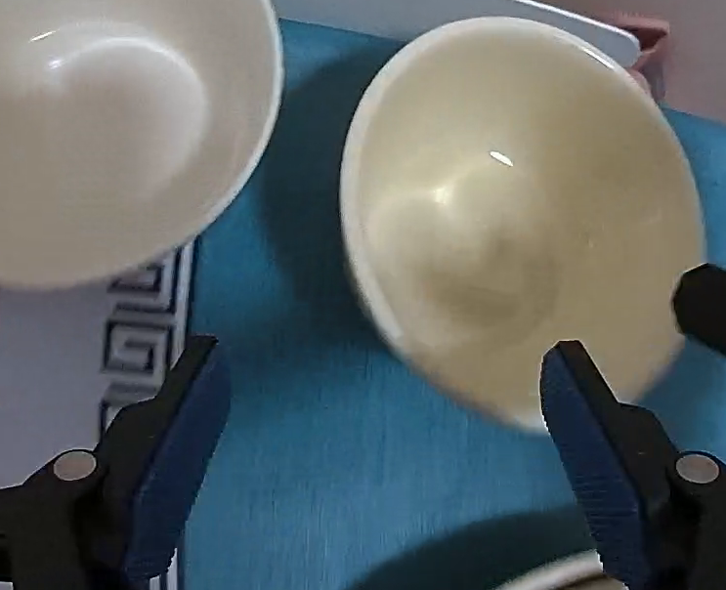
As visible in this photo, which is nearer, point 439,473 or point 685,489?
point 685,489

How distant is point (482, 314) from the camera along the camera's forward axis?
0.189 meters

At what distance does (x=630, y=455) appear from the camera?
83 mm

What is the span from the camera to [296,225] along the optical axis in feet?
0.602

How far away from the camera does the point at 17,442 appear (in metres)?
0.151

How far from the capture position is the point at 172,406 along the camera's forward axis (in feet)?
0.311

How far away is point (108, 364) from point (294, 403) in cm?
5.6

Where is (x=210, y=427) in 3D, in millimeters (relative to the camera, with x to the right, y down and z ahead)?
(-28, 25, 106)

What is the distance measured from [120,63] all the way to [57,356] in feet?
0.298

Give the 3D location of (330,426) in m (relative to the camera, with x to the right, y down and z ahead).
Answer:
(-0.010, 0.039, 0.176)

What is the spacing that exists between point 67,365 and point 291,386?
68 mm

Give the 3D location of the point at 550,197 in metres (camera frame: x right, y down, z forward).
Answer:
(0.063, -0.032, 0.191)

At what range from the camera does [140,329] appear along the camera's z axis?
0.169 metres

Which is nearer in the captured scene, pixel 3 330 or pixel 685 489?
pixel 685 489

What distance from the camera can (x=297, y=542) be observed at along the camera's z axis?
0.550 feet

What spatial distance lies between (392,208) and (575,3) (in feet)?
3.164

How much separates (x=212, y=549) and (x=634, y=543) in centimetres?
12.6

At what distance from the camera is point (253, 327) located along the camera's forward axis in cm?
17.6

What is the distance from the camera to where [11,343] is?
15.8cm

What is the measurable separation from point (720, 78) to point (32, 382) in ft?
2.381
